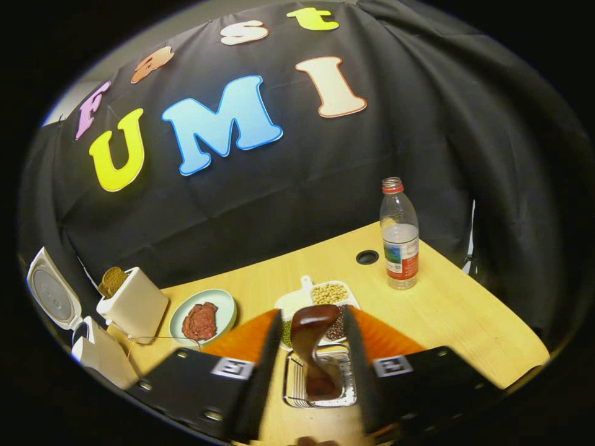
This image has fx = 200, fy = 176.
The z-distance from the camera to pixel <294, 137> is 54.5 cm.
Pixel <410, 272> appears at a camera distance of 28.7 cm.
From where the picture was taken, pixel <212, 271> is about 66.8 cm away.
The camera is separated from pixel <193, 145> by 52.0 cm.
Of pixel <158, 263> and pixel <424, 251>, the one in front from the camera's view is pixel <424, 251>.
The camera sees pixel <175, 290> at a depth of 56.8 cm.
